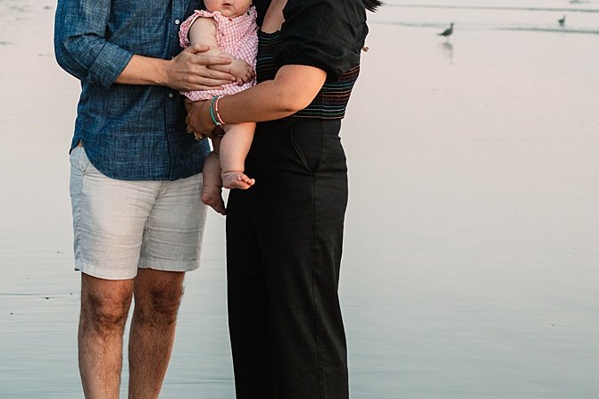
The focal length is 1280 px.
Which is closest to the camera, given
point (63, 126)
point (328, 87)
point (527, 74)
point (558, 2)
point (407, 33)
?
point (328, 87)

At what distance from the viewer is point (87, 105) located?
11.2ft

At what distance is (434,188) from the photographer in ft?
24.4

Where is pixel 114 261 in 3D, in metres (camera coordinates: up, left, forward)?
(-0.17, 0.49, 3.41)

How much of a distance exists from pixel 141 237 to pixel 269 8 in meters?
0.71

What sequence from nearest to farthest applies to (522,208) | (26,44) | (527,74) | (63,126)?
(522,208)
(63,126)
(527,74)
(26,44)

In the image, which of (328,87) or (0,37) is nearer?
(328,87)

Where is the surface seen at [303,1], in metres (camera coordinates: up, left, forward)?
(0.49, -0.01, 3.17)

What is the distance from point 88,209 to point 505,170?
16.4 feet

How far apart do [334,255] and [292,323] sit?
205mm

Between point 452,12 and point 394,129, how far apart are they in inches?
721

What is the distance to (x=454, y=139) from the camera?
928 cm

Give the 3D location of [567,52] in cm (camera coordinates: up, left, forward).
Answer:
(202, -366, 1759)

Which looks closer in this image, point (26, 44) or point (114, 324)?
point (114, 324)

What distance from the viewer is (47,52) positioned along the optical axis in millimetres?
16131

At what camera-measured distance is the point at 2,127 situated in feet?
30.8

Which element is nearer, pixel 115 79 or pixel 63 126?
pixel 115 79

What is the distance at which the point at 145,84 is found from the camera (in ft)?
11.0

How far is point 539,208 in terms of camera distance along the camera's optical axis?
22.6ft

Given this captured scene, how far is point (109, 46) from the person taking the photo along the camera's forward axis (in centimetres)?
327

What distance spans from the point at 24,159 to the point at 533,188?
10.3ft

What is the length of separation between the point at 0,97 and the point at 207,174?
8186 millimetres

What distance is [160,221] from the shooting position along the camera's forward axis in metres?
3.49
